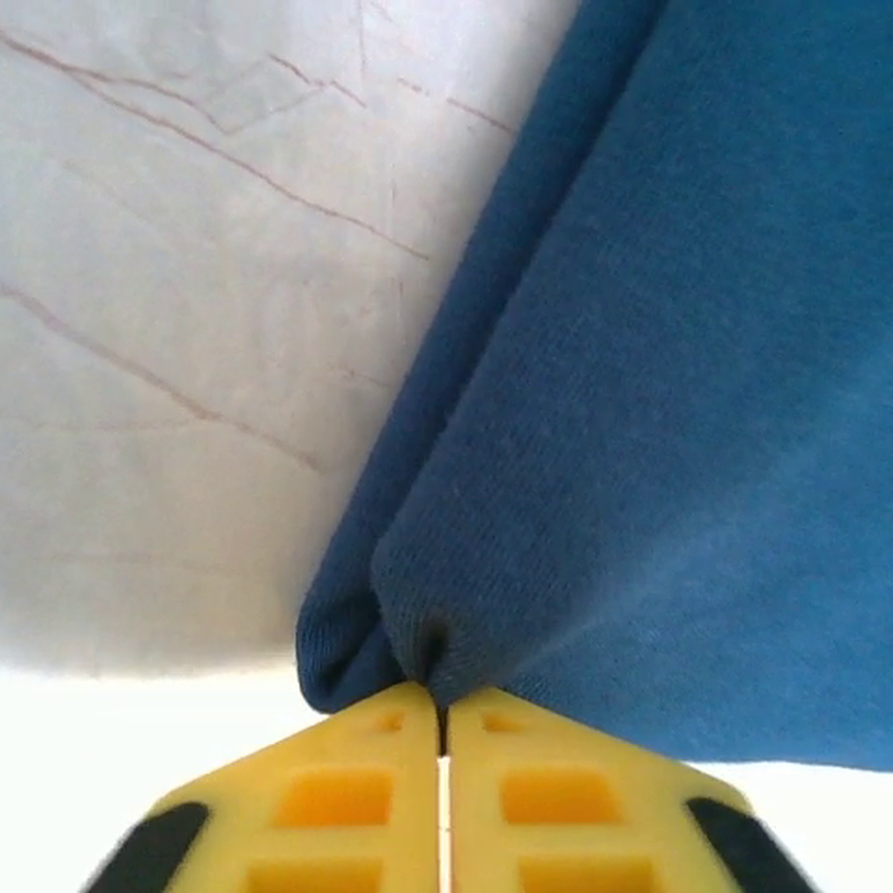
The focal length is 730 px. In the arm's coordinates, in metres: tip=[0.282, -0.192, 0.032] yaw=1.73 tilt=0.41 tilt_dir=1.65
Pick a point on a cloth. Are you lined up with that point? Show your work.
Cloth: pixel (702, 484)
Spot straight below the gripper: (401, 649)
Gap right in the picture ~ 0.037 m
Gap up in the picture ~ 0.025 m
Picture right, in the arm's axes = (cos(yaw), sin(yaw)) = (cos(1.73), sin(1.73)) = (-0.159, 0.987)
Picture up, in the arm's axes = (-sin(yaw), cos(yaw)) = (-0.987, -0.159)
Move = gap right * picture right + gap up * picture up = 0.037 * (-0.159, 0.987) + 0.025 * (-0.987, -0.159) = (-0.031, 0.033) m
New position = tip + move = (0.282, -0.192) + (-0.031, 0.033) = (0.251, -0.159) m
Length of the move = sqrt((-0.031)**2 + 0.033**2) = 0.045 m
Lined up (within 0.02 m)? 0.045 >= 0.02, so no
